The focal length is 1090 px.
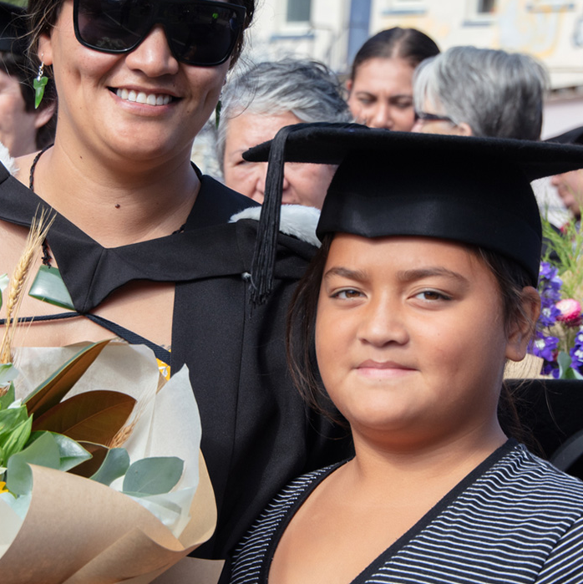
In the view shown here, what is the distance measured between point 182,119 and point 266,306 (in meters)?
0.40

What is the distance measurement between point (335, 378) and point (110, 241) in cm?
61

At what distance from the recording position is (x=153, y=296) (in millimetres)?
2106

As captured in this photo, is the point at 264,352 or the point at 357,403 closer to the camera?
the point at 357,403

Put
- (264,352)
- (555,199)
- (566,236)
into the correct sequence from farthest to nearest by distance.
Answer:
(555,199), (566,236), (264,352)

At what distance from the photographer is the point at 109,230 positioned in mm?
2179

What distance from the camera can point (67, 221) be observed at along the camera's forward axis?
7.04 feet

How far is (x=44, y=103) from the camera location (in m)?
4.41

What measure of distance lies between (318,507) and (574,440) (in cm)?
49

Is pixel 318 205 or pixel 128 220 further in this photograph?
pixel 318 205

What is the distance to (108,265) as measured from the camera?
2084 millimetres

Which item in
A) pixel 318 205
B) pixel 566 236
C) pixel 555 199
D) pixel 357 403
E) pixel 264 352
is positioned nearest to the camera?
pixel 357 403

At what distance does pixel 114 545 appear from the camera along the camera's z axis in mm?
1286

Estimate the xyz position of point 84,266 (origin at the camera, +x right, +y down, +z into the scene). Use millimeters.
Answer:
(-390, -48, 2067)

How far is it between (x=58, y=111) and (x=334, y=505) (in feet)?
3.34

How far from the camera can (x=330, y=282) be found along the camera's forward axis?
1857 mm

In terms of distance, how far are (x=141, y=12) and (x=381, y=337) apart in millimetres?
786

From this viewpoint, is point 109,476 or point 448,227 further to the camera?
point 448,227

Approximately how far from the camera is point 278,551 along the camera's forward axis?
1903 mm

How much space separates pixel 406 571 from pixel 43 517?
2.15ft

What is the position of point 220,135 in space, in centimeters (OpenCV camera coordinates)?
(-24, -53, 371)

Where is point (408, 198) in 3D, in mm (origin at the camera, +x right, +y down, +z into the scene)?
(192, -154, 1798)

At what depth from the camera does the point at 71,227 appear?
2133 mm
